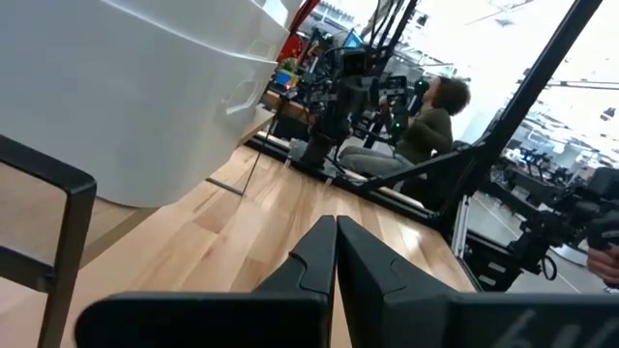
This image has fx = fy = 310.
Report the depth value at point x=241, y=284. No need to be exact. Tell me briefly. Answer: Maybe 35 centimetres.
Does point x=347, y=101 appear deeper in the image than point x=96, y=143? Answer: Yes
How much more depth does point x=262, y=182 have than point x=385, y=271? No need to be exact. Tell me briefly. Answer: Point x=262, y=182 sits 54 centimetres further back.
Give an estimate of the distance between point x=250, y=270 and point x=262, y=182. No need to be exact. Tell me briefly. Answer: Straight line: 26 centimetres.
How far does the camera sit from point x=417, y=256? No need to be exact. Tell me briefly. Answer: Approximately 60 centimetres.
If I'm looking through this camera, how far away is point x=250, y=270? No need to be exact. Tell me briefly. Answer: 37 centimetres, roughly.
